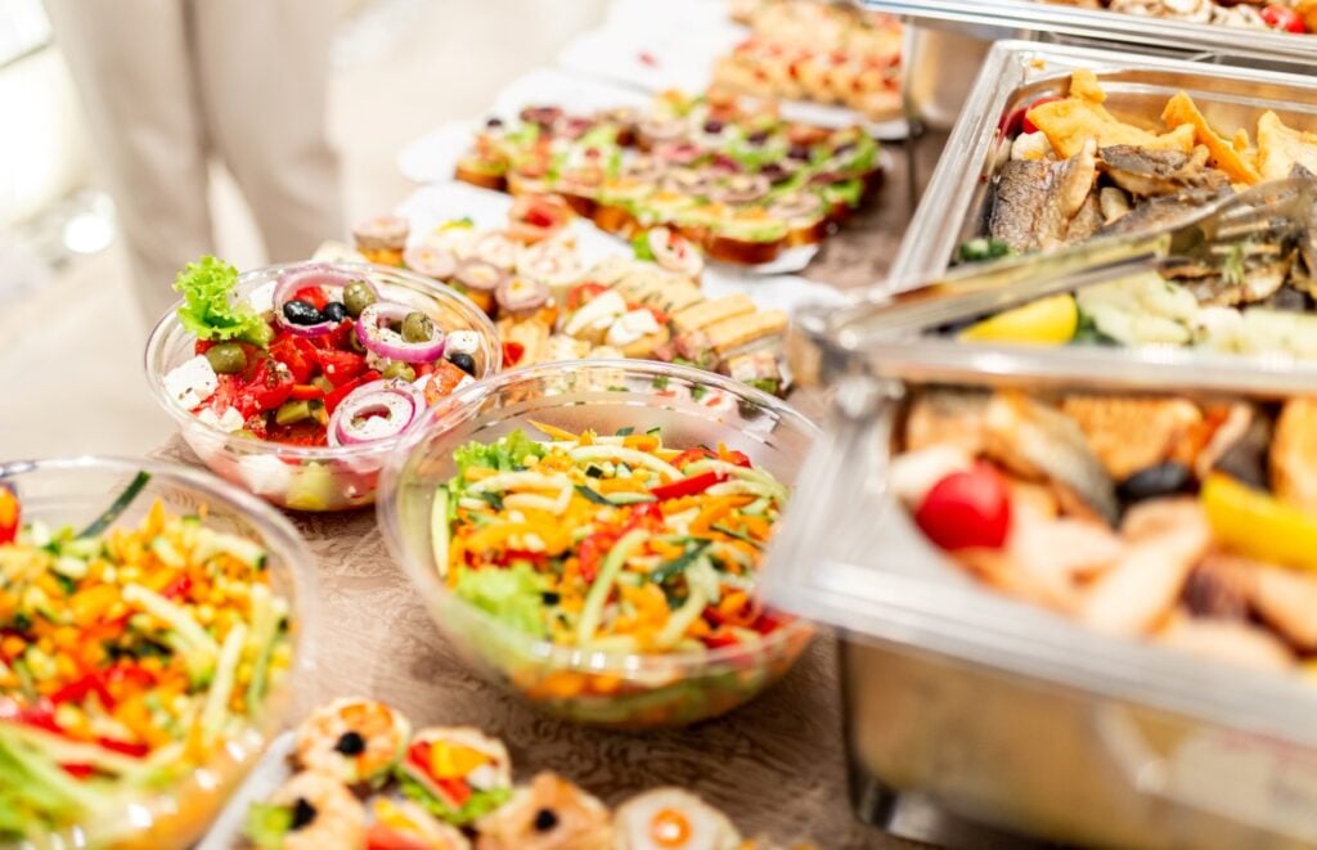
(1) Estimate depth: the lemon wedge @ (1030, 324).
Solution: It's roughly 89.9 cm from the lens.
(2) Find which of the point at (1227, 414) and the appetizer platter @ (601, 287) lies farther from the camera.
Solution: The appetizer platter @ (601, 287) is the more distant one.
